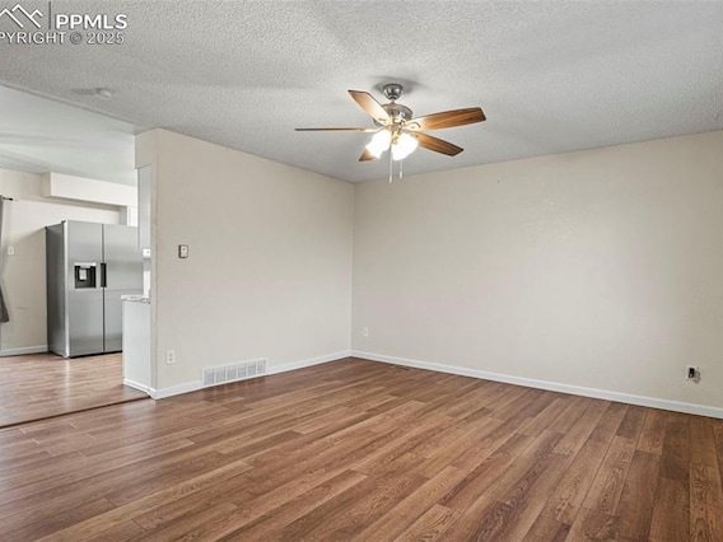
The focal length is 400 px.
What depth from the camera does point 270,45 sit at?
7.79 feet

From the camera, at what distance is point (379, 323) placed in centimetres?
581

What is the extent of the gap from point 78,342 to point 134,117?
12.6 feet

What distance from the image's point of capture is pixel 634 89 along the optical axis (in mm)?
2775

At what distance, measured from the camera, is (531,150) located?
4258 mm

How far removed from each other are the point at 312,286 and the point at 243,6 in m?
3.81

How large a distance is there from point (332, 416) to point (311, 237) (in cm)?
267

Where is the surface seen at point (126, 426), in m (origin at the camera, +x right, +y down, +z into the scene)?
(-1.84, 1.22, 3.23)

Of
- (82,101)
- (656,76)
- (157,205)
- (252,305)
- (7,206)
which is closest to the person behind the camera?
(656,76)

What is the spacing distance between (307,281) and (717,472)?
4.36 meters

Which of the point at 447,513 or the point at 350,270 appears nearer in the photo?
the point at 447,513

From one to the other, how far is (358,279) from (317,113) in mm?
3045

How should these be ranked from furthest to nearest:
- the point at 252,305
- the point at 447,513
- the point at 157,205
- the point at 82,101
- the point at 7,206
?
the point at 7,206
the point at 252,305
the point at 157,205
the point at 82,101
the point at 447,513

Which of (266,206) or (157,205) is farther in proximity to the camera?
(266,206)

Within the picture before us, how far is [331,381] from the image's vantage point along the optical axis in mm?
4679

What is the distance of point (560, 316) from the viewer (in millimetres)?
4304

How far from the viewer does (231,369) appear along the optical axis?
457cm

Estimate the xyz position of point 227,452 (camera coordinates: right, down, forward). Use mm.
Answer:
(-913, 1238, 2790)

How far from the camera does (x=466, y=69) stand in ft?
8.47

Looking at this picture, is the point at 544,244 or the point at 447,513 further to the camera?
the point at 544,244

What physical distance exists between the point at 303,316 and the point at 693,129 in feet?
15.0

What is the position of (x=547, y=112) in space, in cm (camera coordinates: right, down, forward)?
(152, -129, 324)

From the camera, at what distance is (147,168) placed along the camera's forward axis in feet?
13.4
